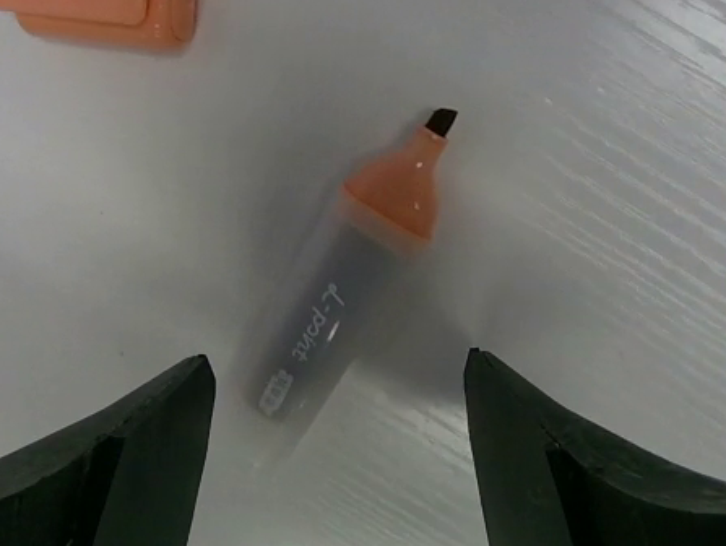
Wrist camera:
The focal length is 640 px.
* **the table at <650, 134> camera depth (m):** 0.133
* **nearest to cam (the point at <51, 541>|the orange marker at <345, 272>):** point at <51, 541>
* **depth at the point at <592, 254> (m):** 0.142
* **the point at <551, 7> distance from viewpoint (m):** 0.131
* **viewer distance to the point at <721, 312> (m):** 0.139
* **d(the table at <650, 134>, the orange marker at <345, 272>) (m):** 0.071
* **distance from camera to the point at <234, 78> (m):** 0.150
